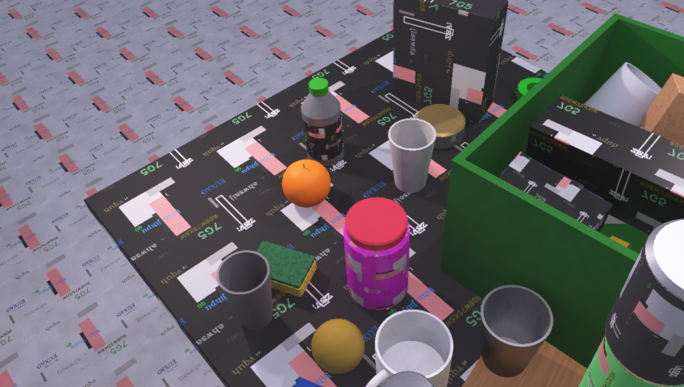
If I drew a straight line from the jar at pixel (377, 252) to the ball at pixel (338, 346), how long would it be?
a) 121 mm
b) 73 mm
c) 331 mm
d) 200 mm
a
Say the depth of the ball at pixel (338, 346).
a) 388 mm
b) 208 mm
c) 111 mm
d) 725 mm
d
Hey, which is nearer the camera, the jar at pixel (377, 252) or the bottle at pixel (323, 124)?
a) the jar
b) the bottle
a
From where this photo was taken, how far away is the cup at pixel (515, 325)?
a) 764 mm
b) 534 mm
a
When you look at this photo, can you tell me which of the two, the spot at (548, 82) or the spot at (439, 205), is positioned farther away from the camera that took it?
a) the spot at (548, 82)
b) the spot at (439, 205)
b
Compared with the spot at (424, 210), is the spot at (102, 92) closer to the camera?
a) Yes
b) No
b
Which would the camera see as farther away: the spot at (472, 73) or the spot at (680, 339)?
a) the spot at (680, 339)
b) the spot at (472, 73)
b
